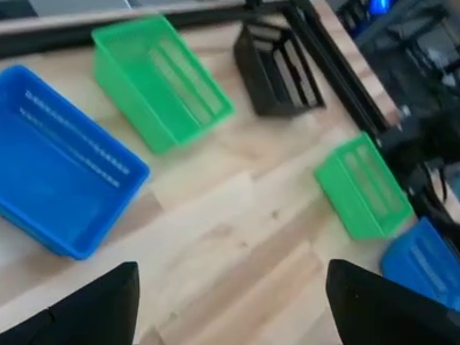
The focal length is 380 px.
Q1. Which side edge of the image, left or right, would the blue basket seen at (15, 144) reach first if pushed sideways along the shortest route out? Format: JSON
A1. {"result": "left"}

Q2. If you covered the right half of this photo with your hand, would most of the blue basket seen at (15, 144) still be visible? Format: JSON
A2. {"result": "yes"}

